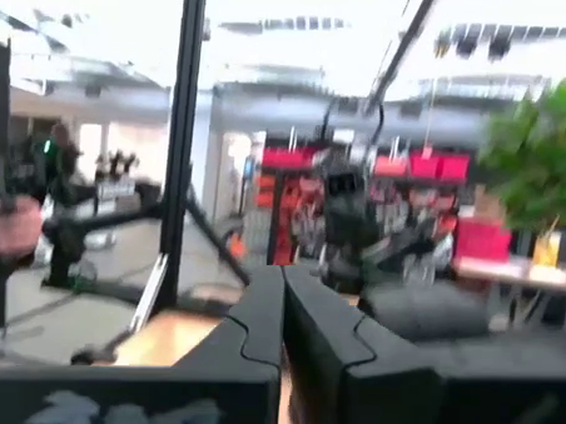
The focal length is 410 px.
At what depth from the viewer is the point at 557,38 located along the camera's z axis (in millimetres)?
3315

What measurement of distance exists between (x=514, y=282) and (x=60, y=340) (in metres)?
2.266

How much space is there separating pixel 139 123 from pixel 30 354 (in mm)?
2682

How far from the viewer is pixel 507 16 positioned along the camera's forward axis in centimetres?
321.2

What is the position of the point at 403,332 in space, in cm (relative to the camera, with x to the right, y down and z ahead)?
(8.3, 8.3, 28.9)

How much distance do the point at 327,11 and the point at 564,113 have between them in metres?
3.230

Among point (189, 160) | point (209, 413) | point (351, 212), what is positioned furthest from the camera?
point (189, 160)

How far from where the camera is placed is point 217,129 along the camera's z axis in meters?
4.145

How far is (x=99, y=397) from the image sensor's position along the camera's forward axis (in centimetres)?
3.3

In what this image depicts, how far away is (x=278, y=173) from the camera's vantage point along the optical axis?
240.4 centimetres

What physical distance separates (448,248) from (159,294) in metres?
1.706

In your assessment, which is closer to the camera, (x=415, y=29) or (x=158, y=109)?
(x=415, y=29)

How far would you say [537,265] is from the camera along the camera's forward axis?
2.188 metres

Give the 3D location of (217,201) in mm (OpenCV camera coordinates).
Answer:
(-707, -106, 4243)

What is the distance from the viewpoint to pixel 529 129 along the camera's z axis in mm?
474

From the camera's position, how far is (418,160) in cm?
207.1

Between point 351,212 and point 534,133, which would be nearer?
point 534,133

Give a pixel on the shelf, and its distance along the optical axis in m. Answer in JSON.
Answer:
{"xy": [420, 170], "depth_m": 2.063}
